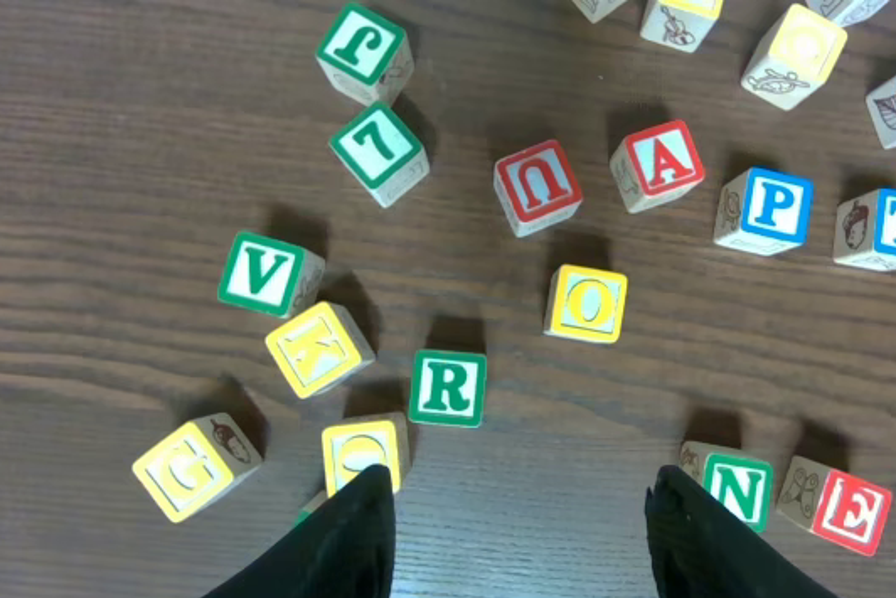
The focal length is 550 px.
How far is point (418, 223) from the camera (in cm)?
26.2
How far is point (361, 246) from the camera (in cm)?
25.9
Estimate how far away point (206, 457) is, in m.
0.219
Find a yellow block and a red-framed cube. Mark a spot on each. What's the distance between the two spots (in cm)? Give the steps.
Yellow block: pixel (810, 39), depth ≈ 24.8 cm
Red-framed cube: pixel (538, 187), depth ≈ 23.6 cm
Offset across the image ≈ 14.4 cm
Depth offset = 24.8 - 23.6 = 1.2 cm
Total distance = sqrt(offset across the image^2 + depth offset^2) = sqrt(14.4^2 + 1.2^2) = 14.4 cm
